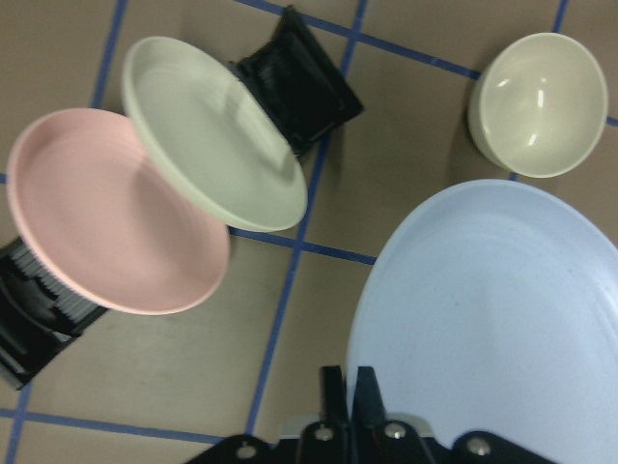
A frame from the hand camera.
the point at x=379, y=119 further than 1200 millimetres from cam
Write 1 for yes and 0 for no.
0
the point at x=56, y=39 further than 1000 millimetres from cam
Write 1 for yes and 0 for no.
0
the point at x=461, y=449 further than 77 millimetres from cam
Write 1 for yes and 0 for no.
1
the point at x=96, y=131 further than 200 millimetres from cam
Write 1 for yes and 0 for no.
1
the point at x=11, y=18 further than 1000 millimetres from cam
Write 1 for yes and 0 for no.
0
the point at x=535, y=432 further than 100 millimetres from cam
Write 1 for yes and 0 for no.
1
